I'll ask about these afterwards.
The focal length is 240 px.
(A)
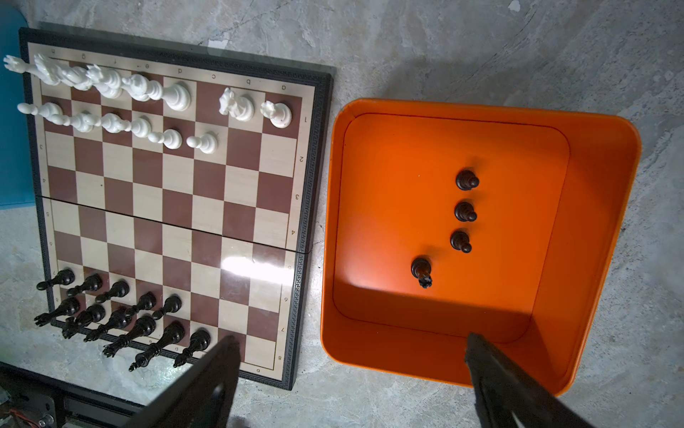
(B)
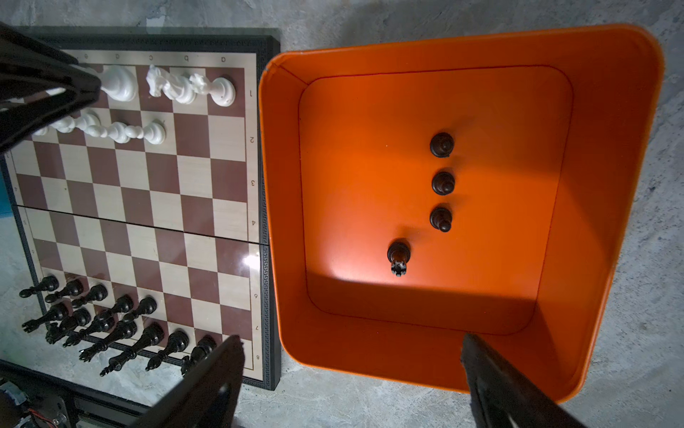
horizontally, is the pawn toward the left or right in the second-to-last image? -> Left.
